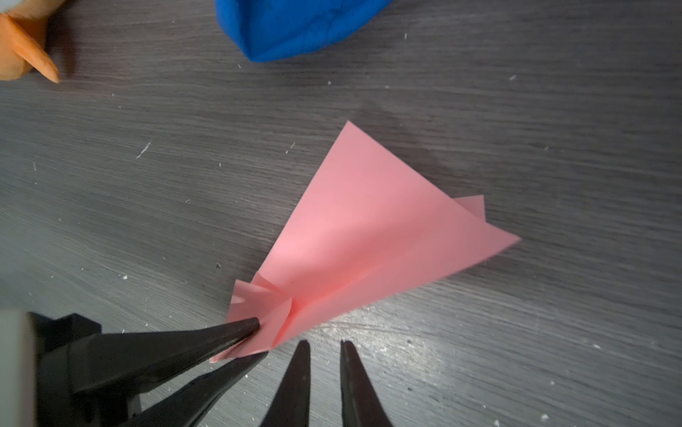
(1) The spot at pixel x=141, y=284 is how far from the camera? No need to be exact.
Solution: Approx. 218mm
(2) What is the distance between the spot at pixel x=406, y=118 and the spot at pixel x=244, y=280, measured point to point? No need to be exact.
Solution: Approx. 145mm
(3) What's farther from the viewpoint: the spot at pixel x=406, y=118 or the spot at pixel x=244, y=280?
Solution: The spot at pixel x=244, y=280
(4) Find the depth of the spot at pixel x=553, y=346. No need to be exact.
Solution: Approx. 112mm
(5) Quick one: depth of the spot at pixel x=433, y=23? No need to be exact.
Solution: Approx. 115mm
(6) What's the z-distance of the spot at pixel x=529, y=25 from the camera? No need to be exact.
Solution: Approx. 103mm
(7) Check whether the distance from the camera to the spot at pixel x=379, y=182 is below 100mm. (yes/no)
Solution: No
